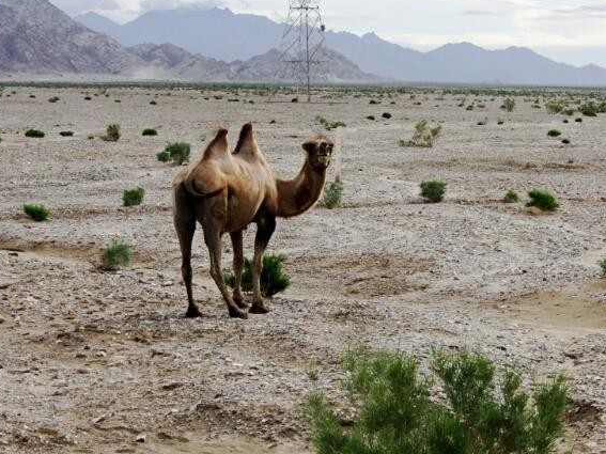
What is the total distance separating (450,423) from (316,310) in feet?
24.1

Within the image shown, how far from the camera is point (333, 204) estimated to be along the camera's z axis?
2423 centimetres

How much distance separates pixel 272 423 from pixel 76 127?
1824 inches

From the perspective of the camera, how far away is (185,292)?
14517mm

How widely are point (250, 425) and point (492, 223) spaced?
13.3 meters

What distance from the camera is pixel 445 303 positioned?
14.8 m

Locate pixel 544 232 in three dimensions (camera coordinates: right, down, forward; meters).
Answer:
(4.75, 0.11, 20.66)

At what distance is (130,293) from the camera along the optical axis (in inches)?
557

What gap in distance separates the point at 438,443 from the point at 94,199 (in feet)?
66.8

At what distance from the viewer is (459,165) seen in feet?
115

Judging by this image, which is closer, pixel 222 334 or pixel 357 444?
pixel 357 444

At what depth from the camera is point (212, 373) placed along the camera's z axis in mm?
10349

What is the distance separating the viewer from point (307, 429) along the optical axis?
9.00 metres

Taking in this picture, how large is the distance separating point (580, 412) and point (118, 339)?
5152 millimetres

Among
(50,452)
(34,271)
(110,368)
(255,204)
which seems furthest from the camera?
(34,271)

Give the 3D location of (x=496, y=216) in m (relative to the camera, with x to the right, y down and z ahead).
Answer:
(4.20, -0.23, 22.79)

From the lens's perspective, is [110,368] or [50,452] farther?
[110,368]

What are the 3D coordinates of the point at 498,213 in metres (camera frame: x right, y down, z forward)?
(4.37, -0.31, 23.46)

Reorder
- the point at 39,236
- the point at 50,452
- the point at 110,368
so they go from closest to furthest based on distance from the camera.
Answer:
the point at 50,452
the point at 110,368
the point at 39,236

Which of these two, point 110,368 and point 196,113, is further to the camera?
point 196,113

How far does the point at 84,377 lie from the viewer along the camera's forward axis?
34.5 ft

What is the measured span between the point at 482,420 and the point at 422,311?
25.2 ft

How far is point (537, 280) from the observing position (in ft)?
52.2
